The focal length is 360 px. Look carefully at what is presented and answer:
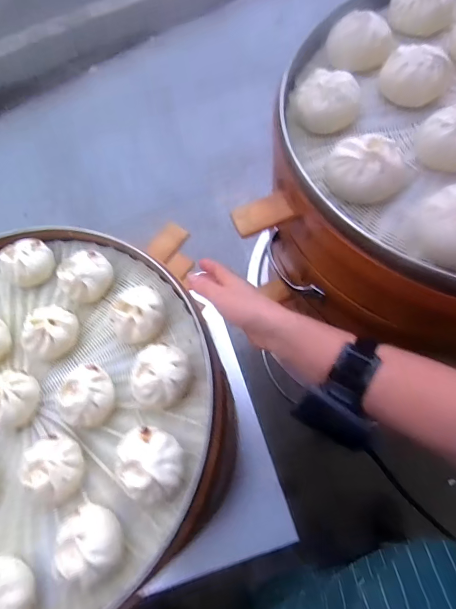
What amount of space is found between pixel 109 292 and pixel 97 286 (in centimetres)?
2.4

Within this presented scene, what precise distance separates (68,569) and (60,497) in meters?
0.068

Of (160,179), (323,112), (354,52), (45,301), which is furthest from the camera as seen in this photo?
(160,179)

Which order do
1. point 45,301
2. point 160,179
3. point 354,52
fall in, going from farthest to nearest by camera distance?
1. point 160,179
2. point 45,301
3. point 354,52

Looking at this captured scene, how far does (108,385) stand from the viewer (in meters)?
0.427

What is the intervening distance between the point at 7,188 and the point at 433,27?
6.531 ft

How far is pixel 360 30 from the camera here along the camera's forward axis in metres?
0.435

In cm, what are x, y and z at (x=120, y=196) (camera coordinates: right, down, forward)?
(-55.5, -55.5, 184.7)

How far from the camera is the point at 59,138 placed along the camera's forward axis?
1.985 metres

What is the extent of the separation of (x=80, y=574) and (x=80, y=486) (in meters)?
0.087

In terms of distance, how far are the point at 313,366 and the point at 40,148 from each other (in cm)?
215.7

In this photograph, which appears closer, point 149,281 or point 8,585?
point 8,585

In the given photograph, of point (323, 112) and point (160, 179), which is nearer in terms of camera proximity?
point (323, 112)

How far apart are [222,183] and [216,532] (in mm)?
1411

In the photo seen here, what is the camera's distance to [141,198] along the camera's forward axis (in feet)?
6.029

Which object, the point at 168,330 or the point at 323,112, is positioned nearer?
the point at 323,112

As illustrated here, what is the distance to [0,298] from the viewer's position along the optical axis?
20.27 inches

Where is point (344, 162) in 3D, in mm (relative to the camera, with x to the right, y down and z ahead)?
(117, -143, 367)

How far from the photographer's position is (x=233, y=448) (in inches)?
28.91

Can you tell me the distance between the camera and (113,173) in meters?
1.844

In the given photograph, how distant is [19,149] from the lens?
6.520 feet

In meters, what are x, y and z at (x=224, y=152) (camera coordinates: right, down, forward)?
(-0.018, -0.707, 1.682)

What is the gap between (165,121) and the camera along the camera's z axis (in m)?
1.868
